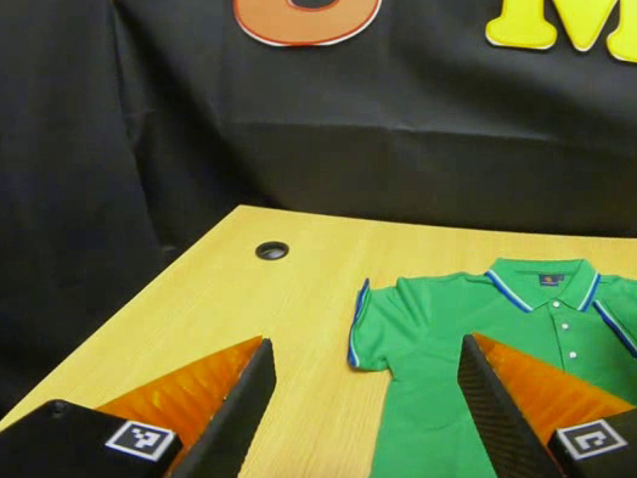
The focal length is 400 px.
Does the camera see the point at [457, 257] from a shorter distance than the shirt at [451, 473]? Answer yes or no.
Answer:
No
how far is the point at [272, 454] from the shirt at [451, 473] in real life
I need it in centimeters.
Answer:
About 14.5 cm apart.
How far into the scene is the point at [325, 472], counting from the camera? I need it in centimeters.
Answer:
Estimated at 26.5 cm.
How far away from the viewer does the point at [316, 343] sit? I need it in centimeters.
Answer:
Estimated at 41.5 cm.
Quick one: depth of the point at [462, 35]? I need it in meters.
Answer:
It's about 0.476 m away.
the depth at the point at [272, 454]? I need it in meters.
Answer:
Close to 0.285 m.
